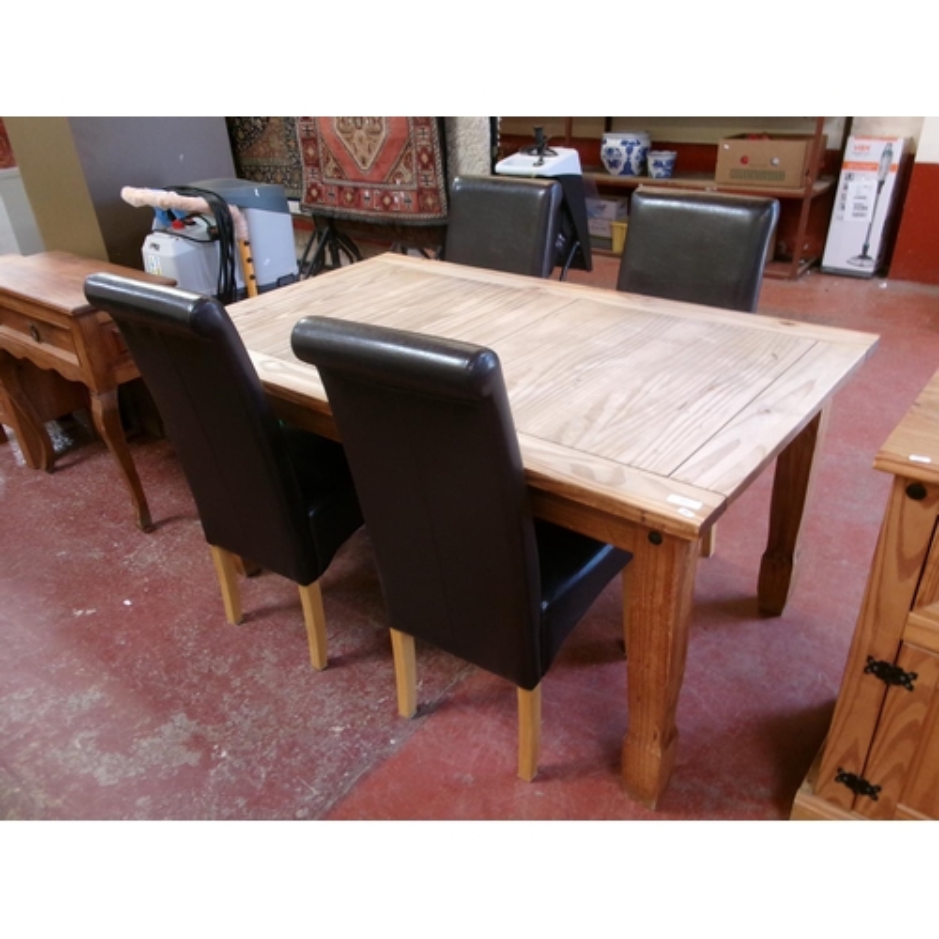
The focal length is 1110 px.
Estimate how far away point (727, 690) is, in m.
2.942
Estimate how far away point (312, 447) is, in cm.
308.9
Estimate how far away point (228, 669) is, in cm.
307.3
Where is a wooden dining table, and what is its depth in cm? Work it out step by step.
Location: (607, 429)
Edge pixels: (331, 271), (793, 541)
Apparent size = √((793 - 331)² + (541 - 271)²) = 535 px
Real size ≈ 129.7 cm
Depth = focal length × real size / apparent size = 1110 × 129.7 / 535 = 269.1 cm
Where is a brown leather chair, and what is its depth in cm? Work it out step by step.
Location: (453, 509)
Edge pixels: (367, 325), (536, 769)
Apparent size = √((536 - 367)² + (769 - 325)²) = 475 px
Real size ≈ 105.2 cm
Depth = focal length × real size / apparent size = 1110 × 105.2 / 475 = 245.8 cm
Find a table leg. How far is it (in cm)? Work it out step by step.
Location: (656, 658)
Edge pixels: (645, 804), (663, 536)
Apparent size = √((663 - 645)² + (804 - 536)²) = 269 px
Real size ≈ 61.4 cm
Depth = focal length × real size / apparent size = 1110 × 61.4 / 269 = 253.4 cm
